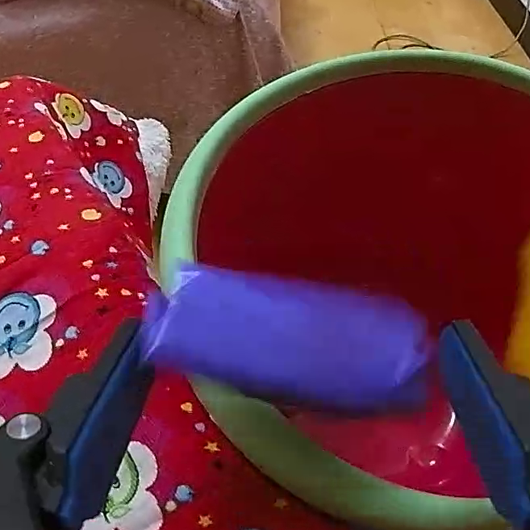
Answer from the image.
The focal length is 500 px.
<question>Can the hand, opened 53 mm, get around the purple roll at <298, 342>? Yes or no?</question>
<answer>yes</answer>
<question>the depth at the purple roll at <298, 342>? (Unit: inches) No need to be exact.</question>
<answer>4 in</answer>
